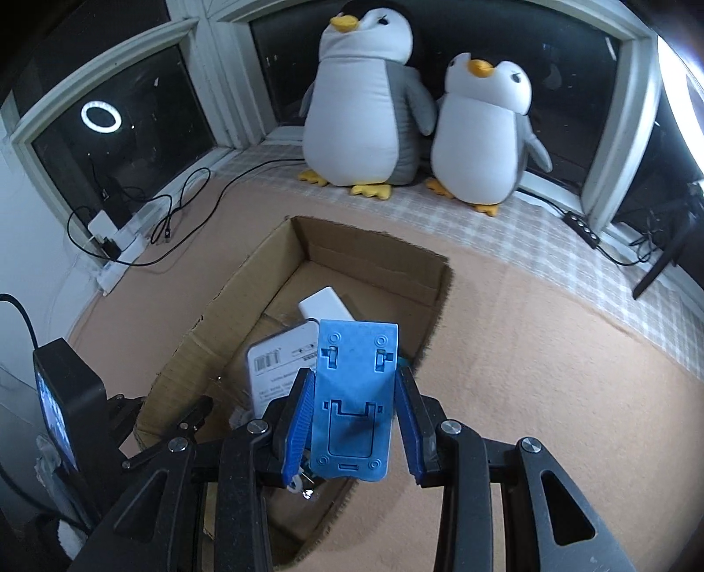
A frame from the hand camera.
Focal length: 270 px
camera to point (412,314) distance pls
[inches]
9.6 in

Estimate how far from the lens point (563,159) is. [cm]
27.7 cm

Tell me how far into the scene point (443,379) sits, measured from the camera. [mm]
216 mm

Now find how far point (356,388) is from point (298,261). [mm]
201 mm

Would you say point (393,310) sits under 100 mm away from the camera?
No

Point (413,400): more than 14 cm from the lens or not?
No

